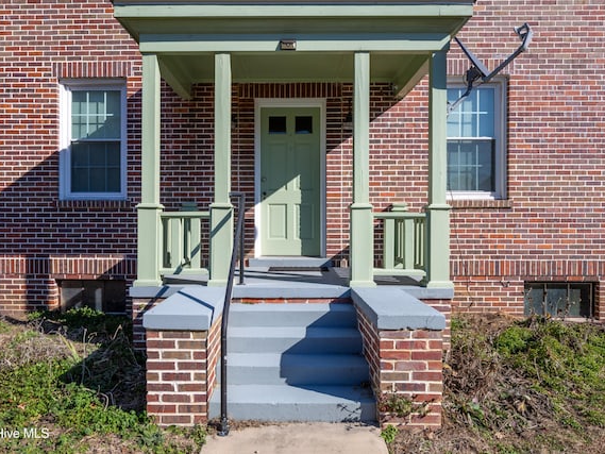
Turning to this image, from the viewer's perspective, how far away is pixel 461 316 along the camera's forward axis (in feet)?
20.6

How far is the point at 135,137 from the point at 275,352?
388 centimetres

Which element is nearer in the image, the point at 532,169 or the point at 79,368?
the point at 79,368

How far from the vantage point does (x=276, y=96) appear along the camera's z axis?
675 centimetres

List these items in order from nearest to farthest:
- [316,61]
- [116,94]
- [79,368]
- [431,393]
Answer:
1. [431,393]
2. [79,368]
3. [316,61]
4. [116,94]

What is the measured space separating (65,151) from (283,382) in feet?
15.5

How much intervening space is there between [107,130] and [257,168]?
7.06 feet

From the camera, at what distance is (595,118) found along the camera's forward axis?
21.7ft

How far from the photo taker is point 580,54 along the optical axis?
6585mm

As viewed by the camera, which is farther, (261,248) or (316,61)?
(261,248)

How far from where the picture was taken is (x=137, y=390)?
13.6ft

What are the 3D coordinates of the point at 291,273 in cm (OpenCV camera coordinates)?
(-13, 57, 598)

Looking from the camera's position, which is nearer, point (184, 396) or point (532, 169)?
point (184, 396)

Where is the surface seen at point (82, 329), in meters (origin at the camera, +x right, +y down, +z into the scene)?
(-2.56, 1.19, 5.69)

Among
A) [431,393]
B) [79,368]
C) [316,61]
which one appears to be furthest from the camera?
[316,61]

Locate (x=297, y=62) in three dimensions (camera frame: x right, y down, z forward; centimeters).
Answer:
(-6, -192, 577)

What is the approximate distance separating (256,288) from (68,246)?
10.9 ft

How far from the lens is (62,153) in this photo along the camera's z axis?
6711 millimetres

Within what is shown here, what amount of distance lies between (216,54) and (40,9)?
3.41m

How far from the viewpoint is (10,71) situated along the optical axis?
6584 mm

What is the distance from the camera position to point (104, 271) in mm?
6626

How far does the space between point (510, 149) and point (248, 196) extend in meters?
3.57

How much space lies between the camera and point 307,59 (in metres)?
5.59
